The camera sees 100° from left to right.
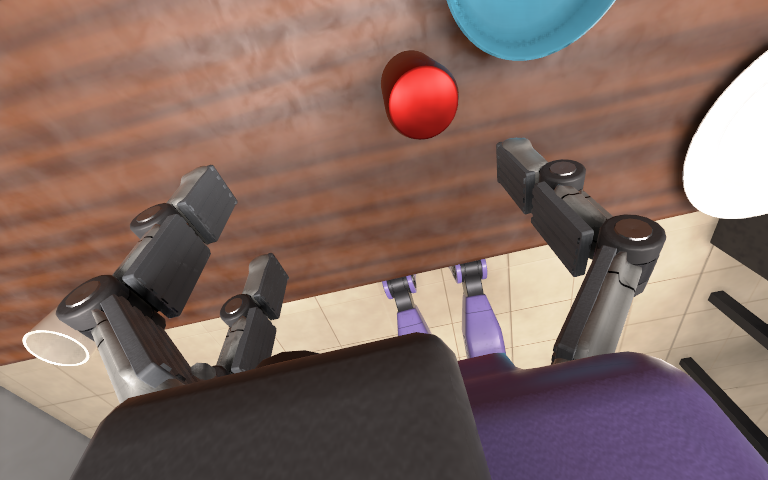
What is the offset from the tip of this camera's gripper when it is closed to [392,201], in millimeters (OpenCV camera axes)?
(17, -35, 299)

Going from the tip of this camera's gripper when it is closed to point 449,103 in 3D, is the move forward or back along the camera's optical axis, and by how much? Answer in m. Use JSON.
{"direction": "forward", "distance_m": 0.124}

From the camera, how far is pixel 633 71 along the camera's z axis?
37.0 cm

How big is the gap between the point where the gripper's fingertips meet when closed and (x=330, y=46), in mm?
273

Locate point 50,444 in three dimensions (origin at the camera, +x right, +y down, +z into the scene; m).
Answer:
(-2.157, 1.323, 2.082)

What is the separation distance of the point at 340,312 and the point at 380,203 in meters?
1.32

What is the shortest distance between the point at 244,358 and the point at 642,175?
0.54 m

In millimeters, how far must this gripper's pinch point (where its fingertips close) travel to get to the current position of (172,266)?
84

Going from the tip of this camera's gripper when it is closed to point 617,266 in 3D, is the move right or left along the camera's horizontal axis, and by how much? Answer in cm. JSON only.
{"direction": "right", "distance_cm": 6.6}

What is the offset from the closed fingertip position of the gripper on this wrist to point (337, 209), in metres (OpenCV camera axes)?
(-0.060, -0.025, 0.303)

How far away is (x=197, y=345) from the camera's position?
70.30 inches

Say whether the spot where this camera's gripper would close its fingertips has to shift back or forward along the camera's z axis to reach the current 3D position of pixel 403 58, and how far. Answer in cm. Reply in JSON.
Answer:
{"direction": "forward", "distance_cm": 15.2}

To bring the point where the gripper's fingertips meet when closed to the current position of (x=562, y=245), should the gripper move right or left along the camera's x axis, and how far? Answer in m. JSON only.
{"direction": "right", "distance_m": 0.064}

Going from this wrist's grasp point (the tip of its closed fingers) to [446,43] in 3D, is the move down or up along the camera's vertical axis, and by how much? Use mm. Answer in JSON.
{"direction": "up", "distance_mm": 193}

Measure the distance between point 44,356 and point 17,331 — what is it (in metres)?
0.18

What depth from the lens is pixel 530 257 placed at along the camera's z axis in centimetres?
152.8

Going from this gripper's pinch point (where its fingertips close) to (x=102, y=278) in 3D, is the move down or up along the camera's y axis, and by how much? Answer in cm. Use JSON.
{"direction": "down", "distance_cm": 2.9}

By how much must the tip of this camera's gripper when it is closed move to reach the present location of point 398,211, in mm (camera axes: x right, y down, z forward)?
(26, -22, 309)

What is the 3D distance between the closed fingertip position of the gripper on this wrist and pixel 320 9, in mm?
281

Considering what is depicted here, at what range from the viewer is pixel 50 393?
6.501ft
